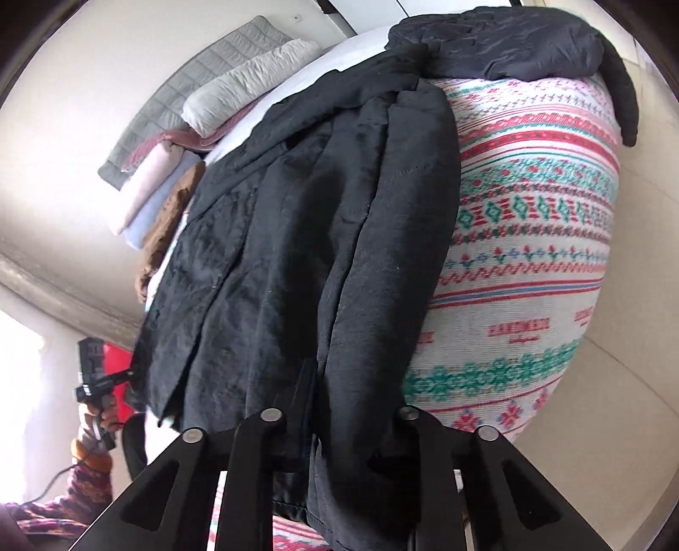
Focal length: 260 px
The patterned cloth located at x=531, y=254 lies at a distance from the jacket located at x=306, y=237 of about 14.7 centimetres.
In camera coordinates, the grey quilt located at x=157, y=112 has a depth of 114.4 centimetres.
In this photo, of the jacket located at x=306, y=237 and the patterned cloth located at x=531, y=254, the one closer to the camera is the patterned cloth.
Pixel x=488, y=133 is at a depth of 16.2 centimetres.
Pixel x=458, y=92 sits 22.0 centimetres from the camera.
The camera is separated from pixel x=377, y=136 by 21.3 centimetres.
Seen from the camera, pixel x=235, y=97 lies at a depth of 106.5 centimetres.
